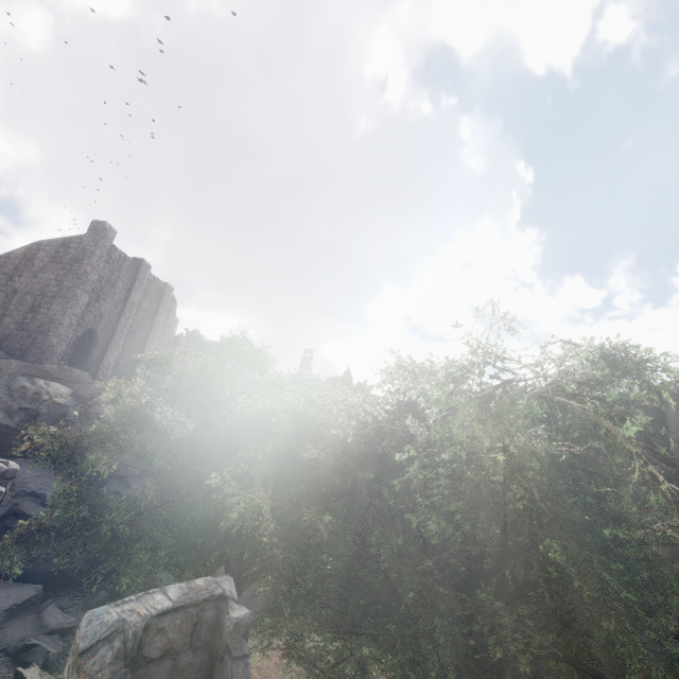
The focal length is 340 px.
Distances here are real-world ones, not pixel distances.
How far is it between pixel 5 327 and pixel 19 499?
1568 cm

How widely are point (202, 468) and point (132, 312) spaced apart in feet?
89.6

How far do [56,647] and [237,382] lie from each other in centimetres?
1110

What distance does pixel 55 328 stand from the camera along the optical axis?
79.2ft

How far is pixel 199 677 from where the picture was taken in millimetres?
2959

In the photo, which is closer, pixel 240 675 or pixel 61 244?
pixel 240 675

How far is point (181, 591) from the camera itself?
305cm

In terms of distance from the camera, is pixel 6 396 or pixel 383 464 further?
pixel 6 396

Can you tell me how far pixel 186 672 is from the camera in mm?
2881

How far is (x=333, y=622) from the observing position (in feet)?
18.1

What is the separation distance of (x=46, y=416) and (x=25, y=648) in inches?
438

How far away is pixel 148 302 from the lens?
33594mm

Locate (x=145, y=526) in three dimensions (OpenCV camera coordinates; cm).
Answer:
(-479, 464, 841)

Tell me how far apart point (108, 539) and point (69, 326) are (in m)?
22.5

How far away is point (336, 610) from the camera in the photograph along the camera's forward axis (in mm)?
6074

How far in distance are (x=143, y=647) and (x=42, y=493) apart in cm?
1900

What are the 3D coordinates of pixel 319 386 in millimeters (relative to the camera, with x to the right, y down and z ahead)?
(-768, 1848, 13289)

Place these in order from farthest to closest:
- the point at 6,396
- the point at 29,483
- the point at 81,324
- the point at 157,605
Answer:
the point at 81,324, the point at 6,396, the point at 29,483, the point at 157,605

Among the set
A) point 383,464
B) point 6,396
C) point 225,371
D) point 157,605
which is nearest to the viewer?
point 157,605

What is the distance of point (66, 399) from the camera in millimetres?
19594

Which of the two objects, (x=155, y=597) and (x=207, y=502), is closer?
(x=155, y=597)

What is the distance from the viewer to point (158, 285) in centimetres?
3484

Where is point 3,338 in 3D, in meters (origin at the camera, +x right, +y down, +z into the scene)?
(-24.14, -0.04, 24.41)
